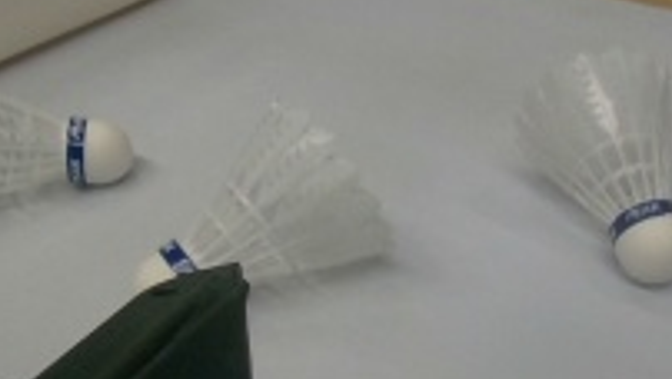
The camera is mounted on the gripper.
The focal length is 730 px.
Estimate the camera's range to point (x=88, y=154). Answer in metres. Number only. 0.308
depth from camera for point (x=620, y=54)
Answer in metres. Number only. 0.248
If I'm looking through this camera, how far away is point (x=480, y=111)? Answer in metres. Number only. 0.345
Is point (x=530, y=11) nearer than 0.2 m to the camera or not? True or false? false
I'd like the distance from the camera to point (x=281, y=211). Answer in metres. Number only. 0.229
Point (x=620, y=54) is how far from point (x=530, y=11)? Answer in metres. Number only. 0.193
